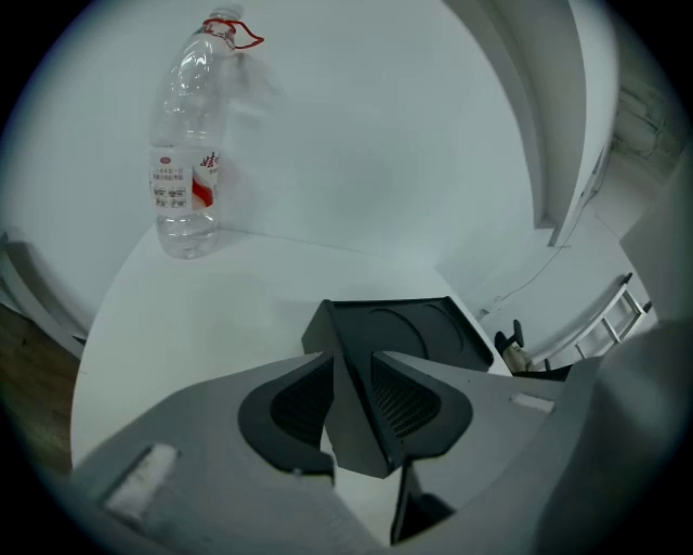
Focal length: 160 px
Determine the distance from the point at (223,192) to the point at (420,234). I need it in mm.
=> 453 millimetres
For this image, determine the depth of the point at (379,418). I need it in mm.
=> 97 millimetres
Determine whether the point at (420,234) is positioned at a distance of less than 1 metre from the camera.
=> yes
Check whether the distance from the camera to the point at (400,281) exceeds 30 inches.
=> no
